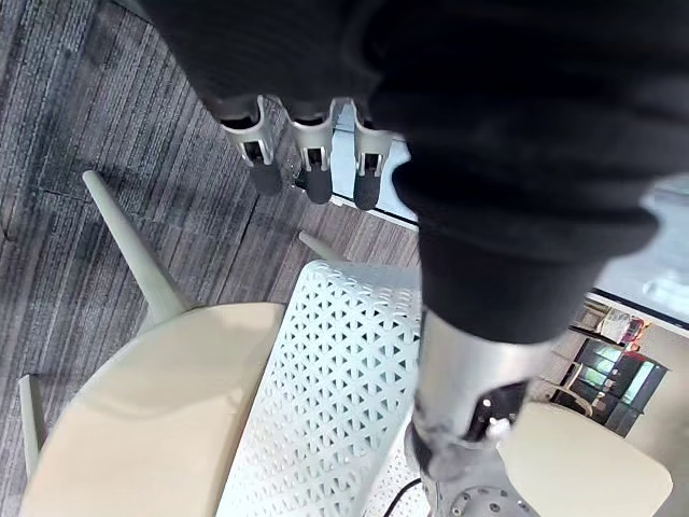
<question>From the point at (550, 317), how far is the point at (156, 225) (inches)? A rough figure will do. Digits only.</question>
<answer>24</answer>
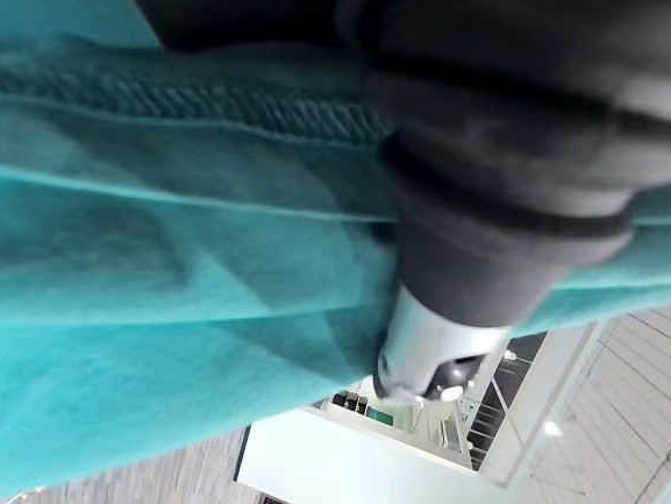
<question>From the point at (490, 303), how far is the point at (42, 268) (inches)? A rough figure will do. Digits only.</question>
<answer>5</answer>
